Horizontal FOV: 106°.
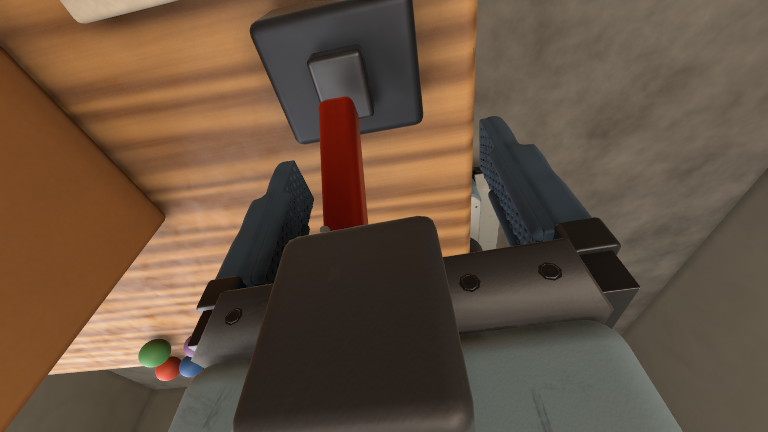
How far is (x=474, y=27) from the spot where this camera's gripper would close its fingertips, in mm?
192

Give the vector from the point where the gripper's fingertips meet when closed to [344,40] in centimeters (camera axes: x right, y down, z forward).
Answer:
(-3.1, -9.9, 5.5)

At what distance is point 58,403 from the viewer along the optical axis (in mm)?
2424

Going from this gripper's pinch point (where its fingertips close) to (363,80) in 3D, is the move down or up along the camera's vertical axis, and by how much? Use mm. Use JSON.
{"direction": "up", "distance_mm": 70}

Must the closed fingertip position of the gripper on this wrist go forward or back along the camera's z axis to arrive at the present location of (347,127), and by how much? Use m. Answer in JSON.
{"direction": "forward", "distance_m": 0.023}

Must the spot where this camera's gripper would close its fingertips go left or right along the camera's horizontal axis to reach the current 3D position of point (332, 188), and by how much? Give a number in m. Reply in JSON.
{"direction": "left", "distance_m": 0.032}

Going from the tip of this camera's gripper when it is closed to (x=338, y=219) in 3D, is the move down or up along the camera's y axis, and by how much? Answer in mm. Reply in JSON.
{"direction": "down", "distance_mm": 30}

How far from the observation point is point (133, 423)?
298.0 cm

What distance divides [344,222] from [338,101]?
0.262 ft

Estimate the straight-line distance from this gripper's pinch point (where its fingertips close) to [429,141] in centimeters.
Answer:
19.4

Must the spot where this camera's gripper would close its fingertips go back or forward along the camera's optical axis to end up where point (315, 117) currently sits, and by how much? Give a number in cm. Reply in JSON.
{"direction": "forward", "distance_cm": 9.5}

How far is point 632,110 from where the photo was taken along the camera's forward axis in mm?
1080

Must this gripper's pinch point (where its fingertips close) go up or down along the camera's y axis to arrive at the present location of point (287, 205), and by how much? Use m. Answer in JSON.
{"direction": "down", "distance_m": 0.024}

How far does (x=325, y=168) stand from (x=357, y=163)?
0.76 inches

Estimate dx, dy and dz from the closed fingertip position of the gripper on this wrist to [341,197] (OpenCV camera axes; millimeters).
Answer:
(-27, 18, 10)

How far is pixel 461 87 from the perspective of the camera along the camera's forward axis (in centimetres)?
29.3

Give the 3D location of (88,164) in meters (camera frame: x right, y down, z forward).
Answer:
(-0.319, -0.056, 0.314)

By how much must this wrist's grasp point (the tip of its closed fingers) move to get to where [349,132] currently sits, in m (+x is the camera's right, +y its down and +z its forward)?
(-0.023, -0.023, 0.022)

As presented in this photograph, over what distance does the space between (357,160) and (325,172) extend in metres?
0.020

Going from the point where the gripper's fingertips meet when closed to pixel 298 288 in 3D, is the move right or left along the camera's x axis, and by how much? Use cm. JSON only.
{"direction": "left", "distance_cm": 1.7}
